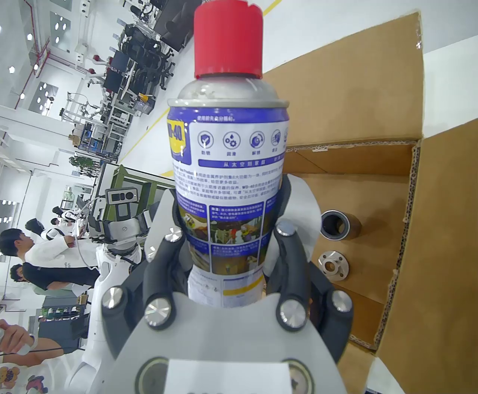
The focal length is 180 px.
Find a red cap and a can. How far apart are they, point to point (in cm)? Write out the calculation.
Red cap: at (228, 28), depth ≈ 6.6 cm
Can: at (228, 126), depth ≈ 6.8 cm
Offset across the image ≈ 3.9 cm
Depth offset = 6.8 - 6.6 = 0.2 cm
Total distance = sqrt(offset across the image^2 + depth offset^2) = sqrt(3.9^2 + 0.2^2) = 3.9 cm
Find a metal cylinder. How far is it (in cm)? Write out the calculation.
Pixel: (349, 226)
Edges: (340, 240), (342, 212)
Size in pixels = sqrt((342 - 340)^2 + (240 - 212)^2) = 28 px
Real size ≈ 4.5 cm
Depth = focal length * real size / size in pixels = 180 * 4.5 / 28 = 28.9 cm
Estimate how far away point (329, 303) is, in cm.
6.2
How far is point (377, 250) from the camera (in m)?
0.295
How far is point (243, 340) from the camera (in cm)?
5.1
